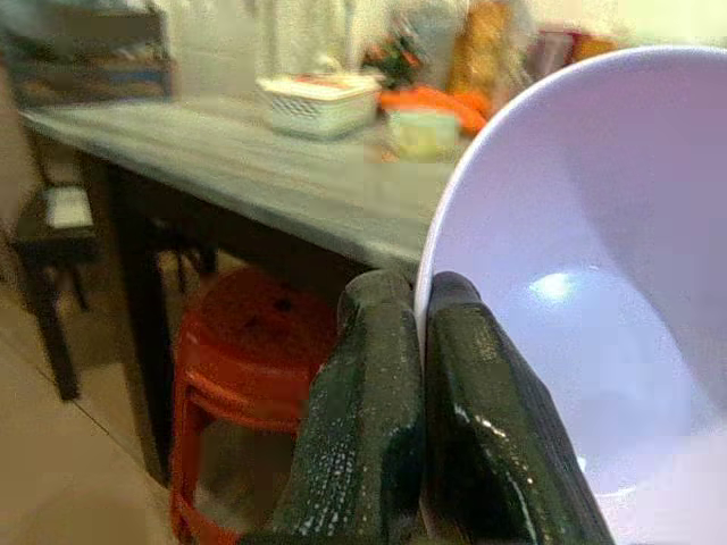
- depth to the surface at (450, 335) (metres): 0.069
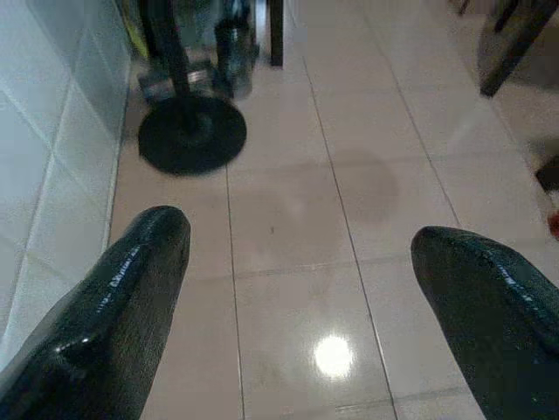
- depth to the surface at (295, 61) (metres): 1.152
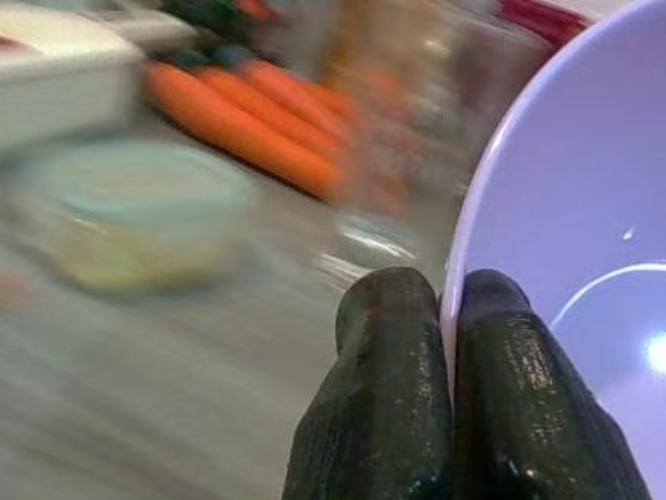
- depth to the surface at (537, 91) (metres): 0.087
